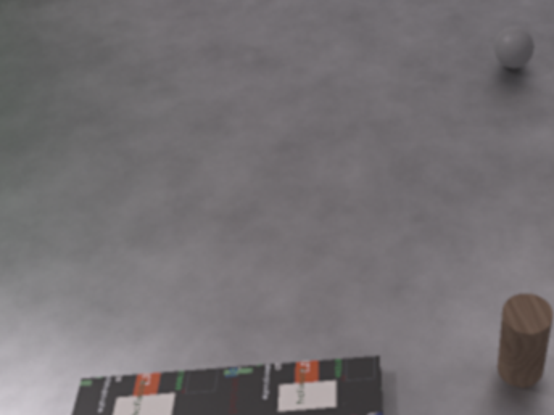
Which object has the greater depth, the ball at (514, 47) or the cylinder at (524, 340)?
Probably the ball.

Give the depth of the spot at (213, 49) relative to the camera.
The spot at (213, 49) sits about 82.5 centimetres away.

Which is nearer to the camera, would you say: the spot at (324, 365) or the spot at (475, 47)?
It looks like the spot at (324, 365) is nearer.

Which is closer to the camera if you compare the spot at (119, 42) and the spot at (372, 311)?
The spot at (372, 311), I think.

